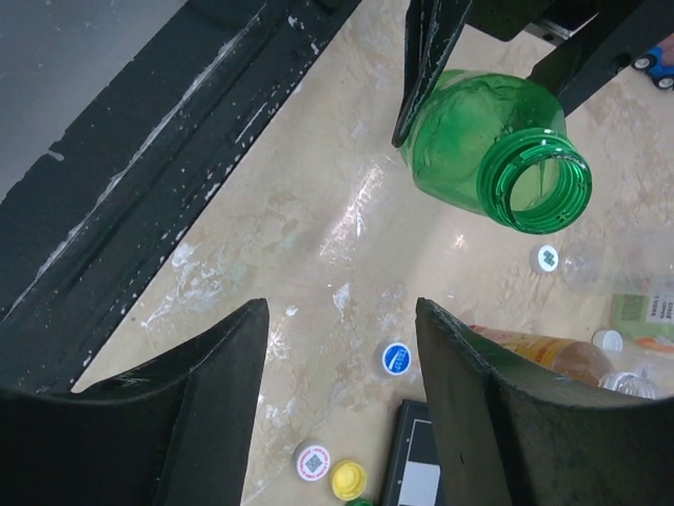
> How far sideways must you move the gripper to be aligned with the yellow cap at pixel [348, 474]? Give it in millimetres. A rough figure will do. Write numbers in words.
Right four millimetres
> Along the line the hand is pointing, how far ahead of the fingertips does the blue cap at pixel [396, 357] lie? Give it in millimetres. A rough figure will do. Write numbers in words.
Eighty-eight millimetres
> Along the gripper's pointing direction, how far is the fingertip plane from the white cap at pixel [543, 257]? Give it in millimetres. A rough figure will do. Write numbers in words.
Two hundred five millimetres
> Give the horizontal offset in the image from the fingertips to the blue cap at pixel [396, 357]. Give it in millimetres. A rough figure will do. Write numbers in words.
Right forty-seven millimetres
> By how much, and which way, is the white cap at pixel [543, 257] off to the side of the gripper? Give it in millimetres. A rough figure will do. Write numbers in words.
Right two hundred sixteen millimetres
